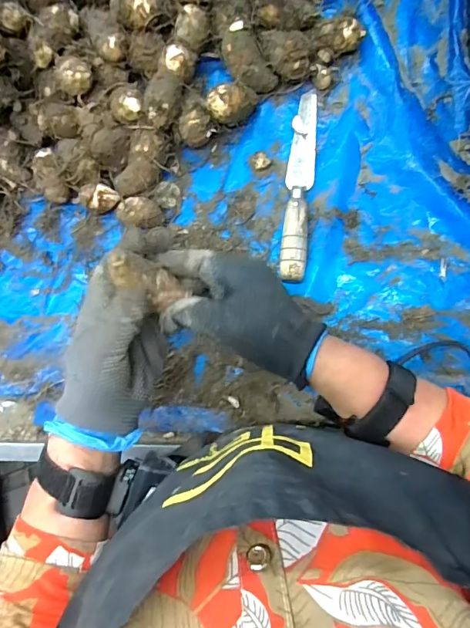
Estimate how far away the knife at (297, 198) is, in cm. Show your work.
Opposite edges: (308, 91), (289, 281)
Physical span across the view ≈ 19.7 cm
Apparent span = √((308 - 289)² + (281 - 91)²) = 191 px
Focal length ≈ 440 px
Depth = focal length · physical span / apparent span = 440 · 19.7 / 191 = 45.4 cm
